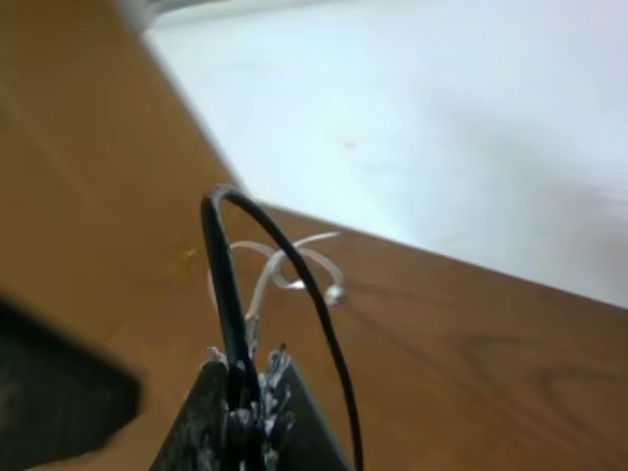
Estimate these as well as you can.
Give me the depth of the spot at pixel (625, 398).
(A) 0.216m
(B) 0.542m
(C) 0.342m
B
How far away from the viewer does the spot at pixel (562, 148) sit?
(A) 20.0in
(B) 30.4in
A
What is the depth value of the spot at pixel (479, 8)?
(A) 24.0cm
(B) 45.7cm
B
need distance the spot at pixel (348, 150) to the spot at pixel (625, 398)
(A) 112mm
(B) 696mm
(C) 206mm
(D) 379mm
D
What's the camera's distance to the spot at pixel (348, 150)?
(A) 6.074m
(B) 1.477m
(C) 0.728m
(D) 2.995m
C
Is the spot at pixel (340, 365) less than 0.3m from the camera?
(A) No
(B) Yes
A
